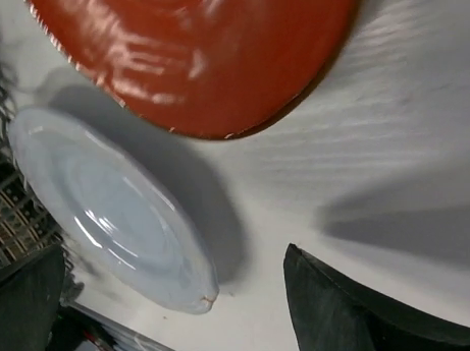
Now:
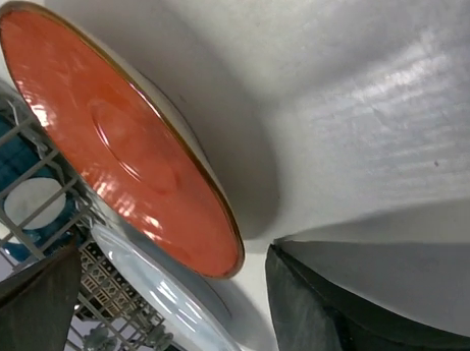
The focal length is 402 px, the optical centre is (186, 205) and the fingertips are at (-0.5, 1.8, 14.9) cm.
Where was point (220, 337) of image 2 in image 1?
[185, 253]
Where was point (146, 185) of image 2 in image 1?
[143, 1]
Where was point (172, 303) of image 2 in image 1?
[104, 233]
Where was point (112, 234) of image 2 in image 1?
[53, 117]
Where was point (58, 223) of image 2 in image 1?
out of view
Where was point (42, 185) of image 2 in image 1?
out of view
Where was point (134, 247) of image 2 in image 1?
[86, 127]
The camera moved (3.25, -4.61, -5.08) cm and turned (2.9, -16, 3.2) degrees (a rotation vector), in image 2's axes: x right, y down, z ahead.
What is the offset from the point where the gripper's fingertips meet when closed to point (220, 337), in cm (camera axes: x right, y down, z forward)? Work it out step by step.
Same point in image 1: (185, 253)
Lens distortion: small
Without the rotation = (185, 253) rotated by (-2.9, 16, -3.2) degrees = (304, 273)
Disparity in x = 304 - 220 = 84 px
Pixels from centre = 304 - 186 = 118 px
Depth = (focal length * move right - pixels from centre * move ahead) / disparity = (402 * 3.25 - 118 * (-5.08)) / 84 = (1306.5 - (-599.44)) / 84 = 1905.94 / 84 = 22.7 cm
Right of the camera = (x - centre x) * depth / focal length = (220 - 186) * 22.7 / 402 = 1.9 cm
Down from the camera = (y - centre y) * depth / focal length = (337 - 205) * 22.7 / 402 = 7.5 cm
Offset = (right, down, depth) - fingertips = (1.9, 7.5, 22.7) - (-0.5, 1.8, 14.9) = (2.4, 5.7, 7.8) cm
Would the fingertips close on that exact spot? no
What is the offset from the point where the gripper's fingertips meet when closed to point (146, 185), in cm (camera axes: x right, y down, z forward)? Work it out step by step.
Same point in image 1: (143, 1)
Lens distortion: small
Without the rotation = (143, 1) rotated by (-2.9, 16, -3.2) degrees = (245, 25)
Disparity in y = 25 - 185 = -160 px
Pixels from centre = 25 - 205 = -180 px
Depth = (focal length * move down - pixels from centre * move ahead) / disparity = (402 * (-4.61) - (-180) * (-5.08)) / (-160) = (-1853.22 - 914.4) / (-160) = -2767.62 / (-160) = 17.3 cm
Right of the camera = (x - centre x) * depth / focal length = (146 - 186) * 17.3 / 402 = -1.7 cm
Down from the camera = (y - centre y) * depth / focal length = (185 - 205) * 17.3 / 402 = -0.9 cm
Offset = (right, down, depth) - fingertips = (-1.7, -0.9, 17.3) - (-0.5, 1.8, 14.9) = (-1.2, -2.7, 2.4) cm
Would the fingertips close on that exact spot? no
